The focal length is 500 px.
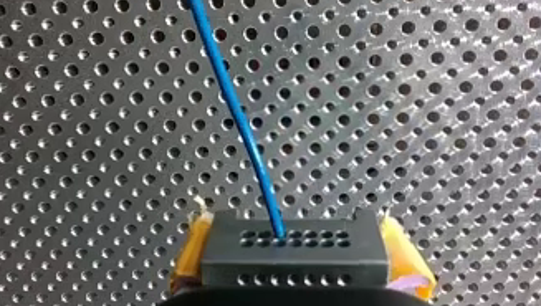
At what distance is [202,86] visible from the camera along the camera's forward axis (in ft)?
1.11

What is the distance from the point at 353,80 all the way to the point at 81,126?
191 mm

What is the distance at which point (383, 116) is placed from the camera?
13.34 inches

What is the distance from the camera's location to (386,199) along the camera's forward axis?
1.183 feet

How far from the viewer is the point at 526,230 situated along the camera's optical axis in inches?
14.34

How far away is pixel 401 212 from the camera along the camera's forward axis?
36.4cm

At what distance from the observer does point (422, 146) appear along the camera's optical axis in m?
0.34

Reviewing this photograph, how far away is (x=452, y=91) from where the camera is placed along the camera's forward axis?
330 millimetres

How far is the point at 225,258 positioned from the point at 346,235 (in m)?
0.03

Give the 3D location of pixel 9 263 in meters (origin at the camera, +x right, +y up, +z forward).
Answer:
(-0.203, -0.086, 0.396)

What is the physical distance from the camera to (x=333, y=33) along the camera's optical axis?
32.1cm

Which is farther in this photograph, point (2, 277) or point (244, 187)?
point (2, 277)

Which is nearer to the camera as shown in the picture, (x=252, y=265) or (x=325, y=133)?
(x=252, y=265)

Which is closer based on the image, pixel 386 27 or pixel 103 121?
pixel 386 27

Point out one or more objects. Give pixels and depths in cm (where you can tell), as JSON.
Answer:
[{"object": "blue cable", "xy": [225, 91]}, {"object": "black connector", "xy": [292, 263], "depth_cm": 10.4}]

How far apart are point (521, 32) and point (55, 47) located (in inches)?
11.85

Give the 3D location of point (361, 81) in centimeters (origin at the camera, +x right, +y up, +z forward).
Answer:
(6.1, 4.7, 33.1)

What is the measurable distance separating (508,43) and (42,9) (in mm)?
299
